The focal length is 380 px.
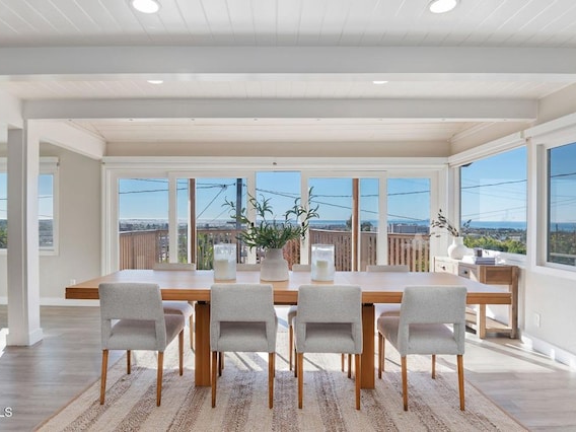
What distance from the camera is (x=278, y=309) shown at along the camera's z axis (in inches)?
206

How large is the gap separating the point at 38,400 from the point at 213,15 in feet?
9.16

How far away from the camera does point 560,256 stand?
11.4ft

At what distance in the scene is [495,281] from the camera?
3878mm

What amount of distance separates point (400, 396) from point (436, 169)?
3.45 metres

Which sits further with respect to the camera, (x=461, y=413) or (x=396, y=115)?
(x=396, y=115)

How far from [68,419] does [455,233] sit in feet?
14.5

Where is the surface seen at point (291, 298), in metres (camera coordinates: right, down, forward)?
(0.02, 0.57, 2.60)

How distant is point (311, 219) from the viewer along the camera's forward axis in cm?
533

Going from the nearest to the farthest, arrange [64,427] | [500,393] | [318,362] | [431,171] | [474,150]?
[64,427], [500,393], [318,362], [474,150], [431,171]

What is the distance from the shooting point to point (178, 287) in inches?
106

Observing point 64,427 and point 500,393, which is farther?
point 500,393

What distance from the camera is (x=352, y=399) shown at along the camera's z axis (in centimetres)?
266

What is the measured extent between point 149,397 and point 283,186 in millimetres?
3293

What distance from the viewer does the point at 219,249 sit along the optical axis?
3017mm

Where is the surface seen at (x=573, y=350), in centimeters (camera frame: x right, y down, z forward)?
(245, 115, 321)

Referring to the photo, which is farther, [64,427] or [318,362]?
[318,362]

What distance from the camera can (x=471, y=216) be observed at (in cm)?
490

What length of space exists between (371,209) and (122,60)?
3757 millimetres

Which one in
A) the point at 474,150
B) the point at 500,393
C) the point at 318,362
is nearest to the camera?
the point at 500,393

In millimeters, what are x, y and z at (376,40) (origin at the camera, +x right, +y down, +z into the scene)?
(554, -1098, 2348)

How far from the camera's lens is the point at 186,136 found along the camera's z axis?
16.6 feet

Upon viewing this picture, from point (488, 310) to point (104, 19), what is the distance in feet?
15.0
